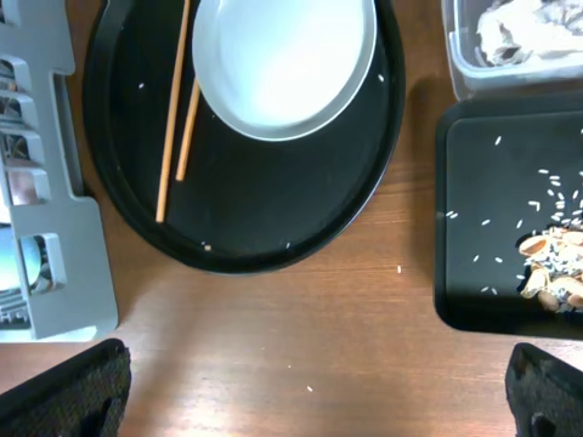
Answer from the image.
Q: Please tell me the depth of pixel (306, 299) as seen from the camera. (Unit: cm)
A: Estimated at 41.1 cm.
Q: Estimate how far from the lens the tissue is. (Unit: cm)
Write "null" for anything that's not in the picture.
A: The depth is 27.5 cm.
